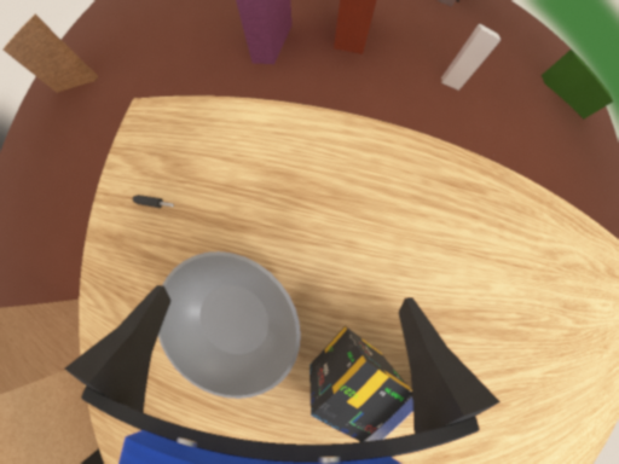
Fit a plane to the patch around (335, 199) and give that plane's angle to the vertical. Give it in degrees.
90
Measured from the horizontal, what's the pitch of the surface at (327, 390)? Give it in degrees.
89
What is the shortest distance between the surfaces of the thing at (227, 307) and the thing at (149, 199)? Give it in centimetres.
7.2
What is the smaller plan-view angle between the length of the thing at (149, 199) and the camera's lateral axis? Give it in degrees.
10
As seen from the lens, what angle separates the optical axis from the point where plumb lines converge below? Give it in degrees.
7
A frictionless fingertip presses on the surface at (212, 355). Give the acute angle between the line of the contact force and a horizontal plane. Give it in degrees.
49
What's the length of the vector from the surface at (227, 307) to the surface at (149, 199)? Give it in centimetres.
13.9
